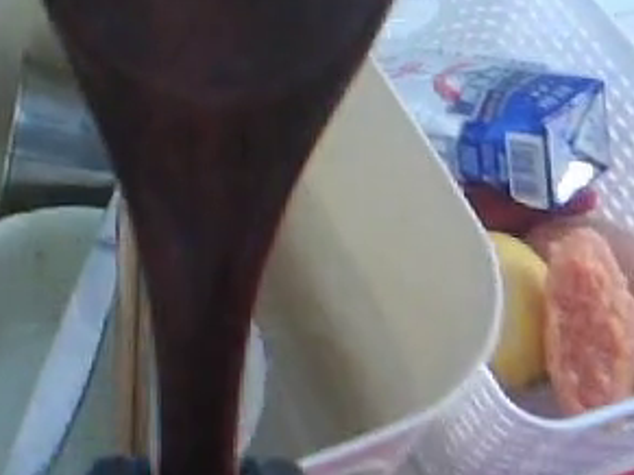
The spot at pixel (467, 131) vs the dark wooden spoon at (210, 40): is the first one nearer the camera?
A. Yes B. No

B. No

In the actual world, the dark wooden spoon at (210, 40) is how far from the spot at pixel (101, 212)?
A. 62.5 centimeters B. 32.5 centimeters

B. 32.5 centimeters

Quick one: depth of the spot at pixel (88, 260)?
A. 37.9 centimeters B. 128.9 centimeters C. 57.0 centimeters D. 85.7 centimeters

A. 37.9 centimeters

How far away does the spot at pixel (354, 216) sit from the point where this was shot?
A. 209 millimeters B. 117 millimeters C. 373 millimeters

C. 373 millimeters

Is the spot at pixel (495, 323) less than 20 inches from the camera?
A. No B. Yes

B. Yes

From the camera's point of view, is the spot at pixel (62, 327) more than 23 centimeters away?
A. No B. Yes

B. Yes

